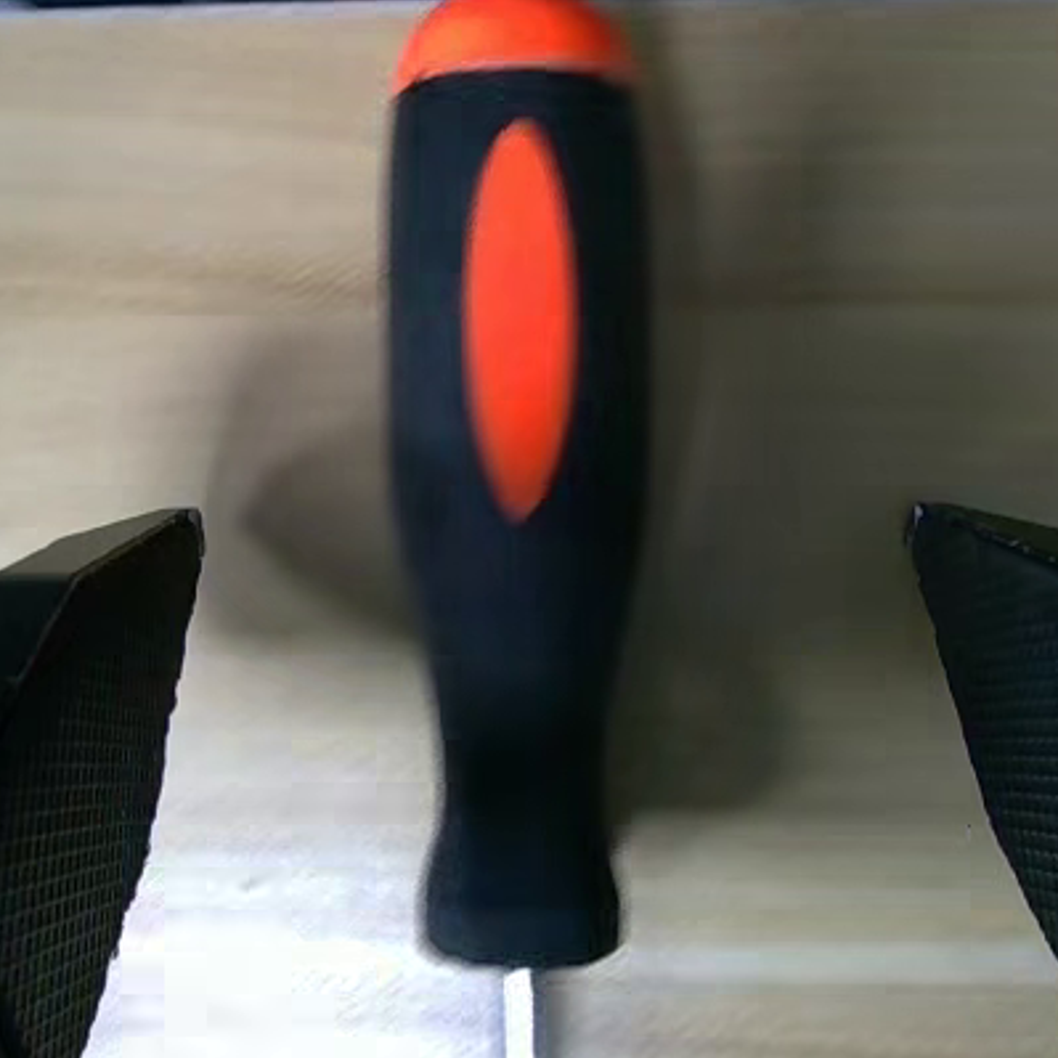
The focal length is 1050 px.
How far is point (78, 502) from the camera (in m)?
0.115
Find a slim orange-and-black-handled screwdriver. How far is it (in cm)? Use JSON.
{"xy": [518, 184], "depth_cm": 9.5}
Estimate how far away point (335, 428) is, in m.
0.112
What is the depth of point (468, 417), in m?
0.095
